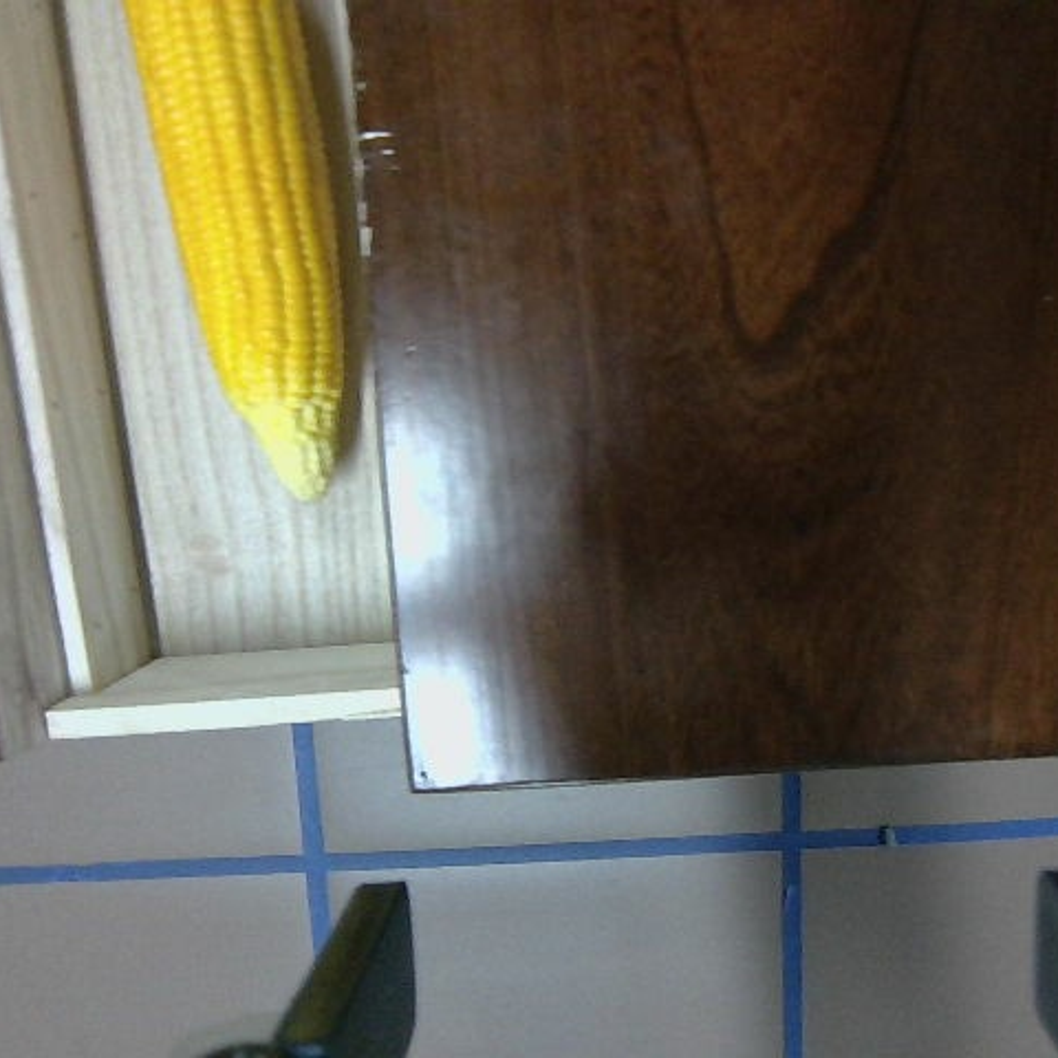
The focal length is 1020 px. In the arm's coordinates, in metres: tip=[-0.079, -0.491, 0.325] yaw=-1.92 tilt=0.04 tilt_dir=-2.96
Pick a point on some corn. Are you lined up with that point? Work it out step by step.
Corn: pixel (236, 131)
Where the gripper would land: (676, 677)
Offset right in the picture: about -0.125 m
Offset up in the picture: about 0.157 m
Picture right, in the arm's axes = (cos(yaw), sin(yaw)) = (cos(-1.92), sin(-1.92)) = (-0.342, -0.940)
Picture up, in the arm's axes = (-sin(yaw), cos(yaw)) = (0.940, -0.342)
Move = offset right * picture right + offset up * picture up = -0.125 * (-0.342, -0.940) + 0.157 * (0.940, -0.342) = (0.190, 0.064) m
Goal = tip + move = (-0.079, -0.491) + (0.190, 0.064) = (0.111, -0.427) m
Distance to move = sqrt(0.190^2 + 0.064^2) = 0.200 m
Lined up (within 0.02 m)? 0.200 >= 0.02, so no
